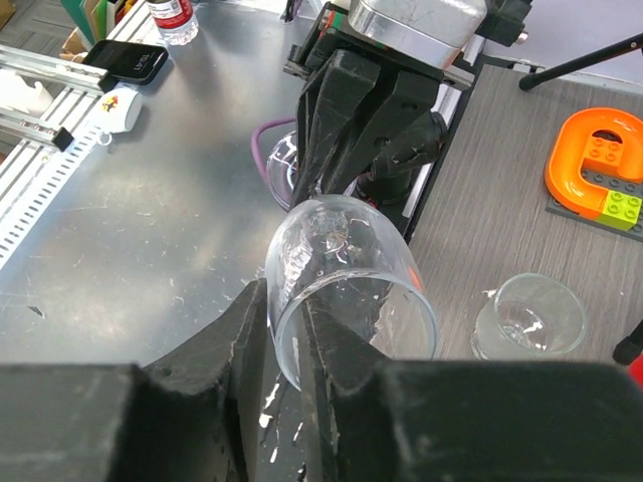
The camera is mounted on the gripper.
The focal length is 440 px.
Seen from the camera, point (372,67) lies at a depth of 7.9 in.
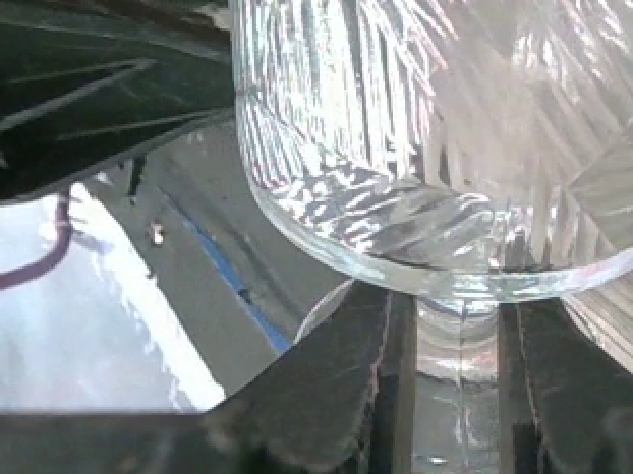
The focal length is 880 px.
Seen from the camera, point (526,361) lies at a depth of 3.7 in.
